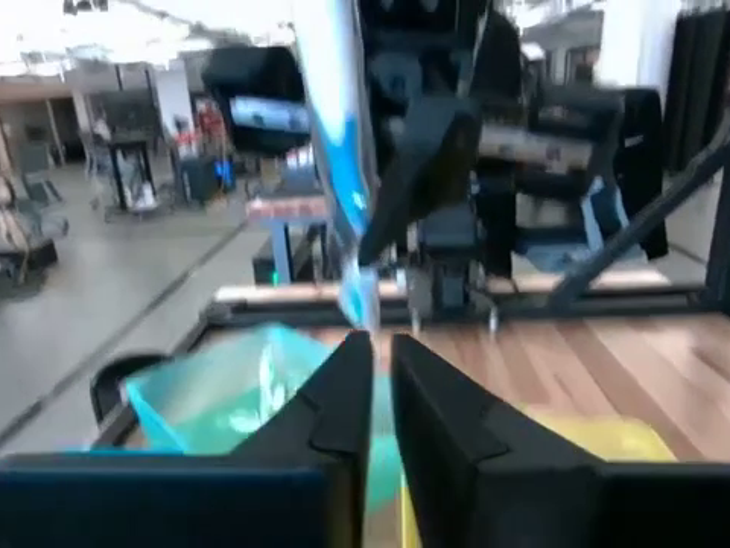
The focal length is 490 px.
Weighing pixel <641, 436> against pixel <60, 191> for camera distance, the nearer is pixel <641, 436>.
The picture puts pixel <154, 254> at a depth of 173 in.
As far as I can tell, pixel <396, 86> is 9 in from the camera.
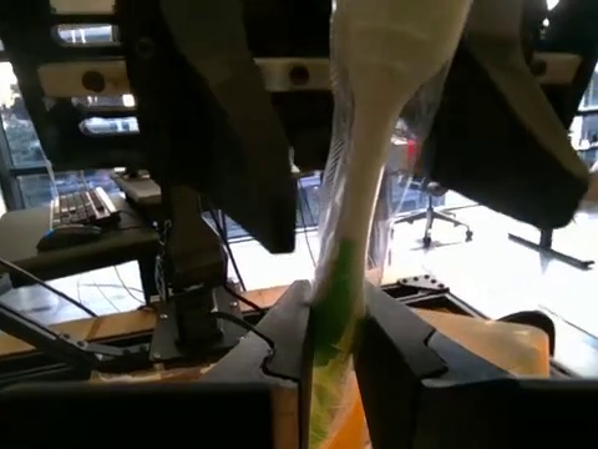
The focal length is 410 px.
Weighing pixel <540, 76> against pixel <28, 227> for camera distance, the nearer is pixel <540, 76>.
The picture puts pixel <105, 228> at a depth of 36 in.
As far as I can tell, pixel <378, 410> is 3 in from the camera.
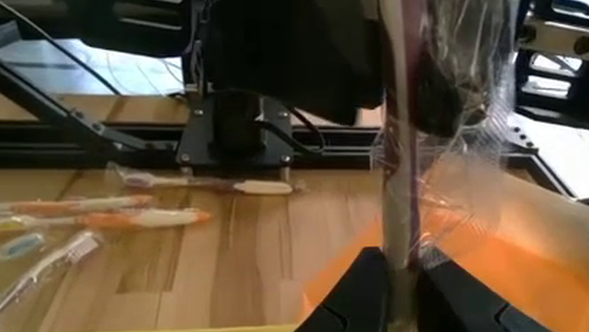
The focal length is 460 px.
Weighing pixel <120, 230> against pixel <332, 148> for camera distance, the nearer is pixel <120, 230>.
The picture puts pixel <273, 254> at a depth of 17 in.
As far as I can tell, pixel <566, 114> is 6 in from the camera.
